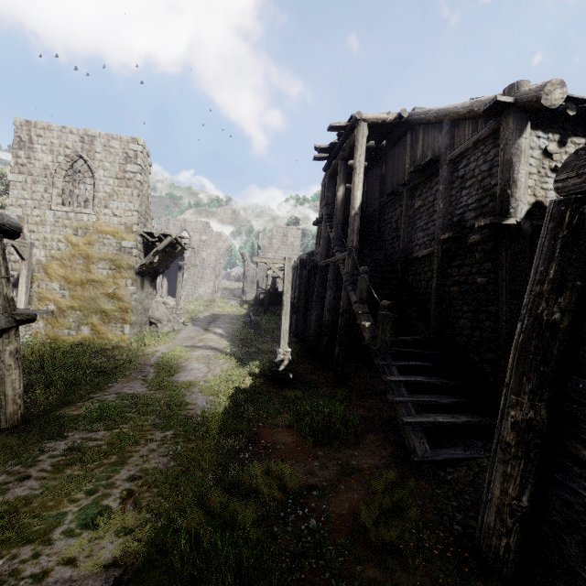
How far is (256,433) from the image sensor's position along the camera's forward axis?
277 inches

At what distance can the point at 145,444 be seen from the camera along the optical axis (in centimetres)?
612

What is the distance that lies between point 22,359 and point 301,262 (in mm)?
15783

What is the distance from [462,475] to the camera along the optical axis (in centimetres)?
545

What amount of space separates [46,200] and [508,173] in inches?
782

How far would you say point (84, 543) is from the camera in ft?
12.1

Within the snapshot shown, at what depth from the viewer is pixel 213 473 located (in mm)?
5402

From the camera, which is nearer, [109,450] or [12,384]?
[109,450]

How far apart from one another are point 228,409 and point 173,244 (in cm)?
1385

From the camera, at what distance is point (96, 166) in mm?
15812

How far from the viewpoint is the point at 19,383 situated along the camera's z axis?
22.6 ft

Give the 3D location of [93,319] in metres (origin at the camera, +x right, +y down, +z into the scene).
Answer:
(-10.67, 1.40, 15.70)

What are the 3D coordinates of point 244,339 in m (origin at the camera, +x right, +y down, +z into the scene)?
(-3.01, 2.89, 18.34)

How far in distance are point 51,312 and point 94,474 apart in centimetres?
415

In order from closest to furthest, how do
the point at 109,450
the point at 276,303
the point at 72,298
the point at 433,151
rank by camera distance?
1. the point at 109,450
2. the point at 433,151
3. the point at 72,298
4. the point at 276,303

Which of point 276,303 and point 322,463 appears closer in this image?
point 322,463

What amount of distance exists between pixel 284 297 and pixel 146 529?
8.14m

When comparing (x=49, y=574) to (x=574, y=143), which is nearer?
(x=49, y=574)

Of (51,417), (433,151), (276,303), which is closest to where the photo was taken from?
(51,417)

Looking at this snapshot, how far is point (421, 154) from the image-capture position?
10.9 m

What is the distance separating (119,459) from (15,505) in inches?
58.9

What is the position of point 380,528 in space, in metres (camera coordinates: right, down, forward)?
(1.22, 3.28, 4.08)

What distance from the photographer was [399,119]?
1193 centimetres
